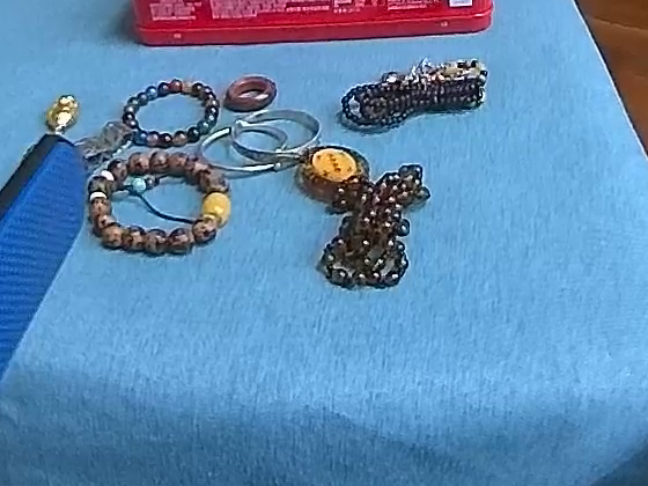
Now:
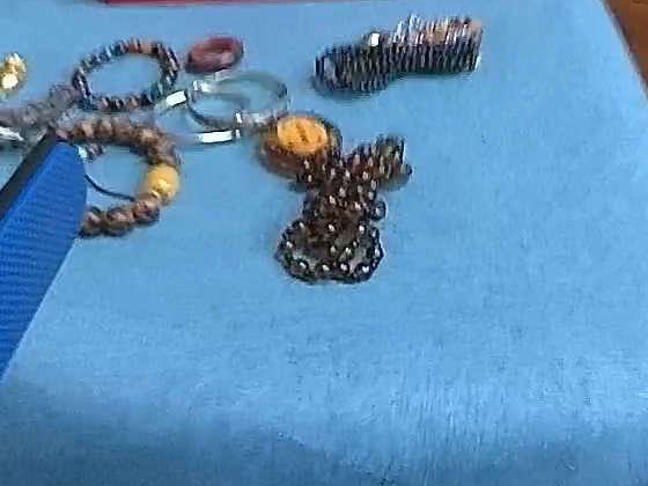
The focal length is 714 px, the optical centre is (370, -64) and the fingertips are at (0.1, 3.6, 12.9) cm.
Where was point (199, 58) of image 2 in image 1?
[237, 97]
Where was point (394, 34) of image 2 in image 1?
[409, 75]
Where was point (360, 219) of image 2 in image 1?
[389, 235]
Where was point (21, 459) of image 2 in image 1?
[105, 448]
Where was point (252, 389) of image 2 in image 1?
[305, 376]
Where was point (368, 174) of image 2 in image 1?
[393, 198]
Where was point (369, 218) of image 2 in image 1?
[396, 234]
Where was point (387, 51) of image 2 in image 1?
[403, 90]
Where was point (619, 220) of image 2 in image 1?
[605, 233]
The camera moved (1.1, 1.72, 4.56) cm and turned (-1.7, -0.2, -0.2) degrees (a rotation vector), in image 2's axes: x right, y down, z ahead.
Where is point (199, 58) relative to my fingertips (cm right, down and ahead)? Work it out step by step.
Same point in image 1: (237, 97)
Lens distortion: small
Without the rotation = (237, 97) rotated by (1.7, 0.2, 0.2) degrees = (240, 74)
Shift in x = 240 - 199 = 41 px
Pixels from centre = 240 - 370 = -130 px
Depth = (focal length * move right - pixels from centre * move ahead) / shift = (714 * 1.1 - (-130) * 4.56) / 41 = (785.4 - (-592.8)) / 41 = 1378.2 / 41 = 33.6 cm
Right of the camera ≈ -8.3 cm
Down from the camera ≈ 6.0 cm
From the fingertips = (right, down, depth) - fingertips = (-8.3, 6.0, 33.6) - (0.1, 3.6, 12.9) = (-8.4, 2.4, 20.7) cm
Is that point where the fingertips would close? no
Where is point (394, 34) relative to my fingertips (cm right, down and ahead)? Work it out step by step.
Same point in image 1: (409, 75)
Lens distortion: too large to triangulate
Estimated depth ≈ 35.4 cm
Right of the camera = (x - centre x) * depth / focal length = (394 - 370) * 35.4 / 714 = 1.2 cm
Down from the camera = (y - centre y) * depth / focal length = (34 - (-64)) * 35.4 / 714 = 4.9 cm
From the fingertips = (right, down, depth) - fingertips = (1.2, 4.9, 35.4) - (0.1, 3.6, 12.9) = (1.1, 1.3, 22.5) cm
Is that point where the fingertips would close? no
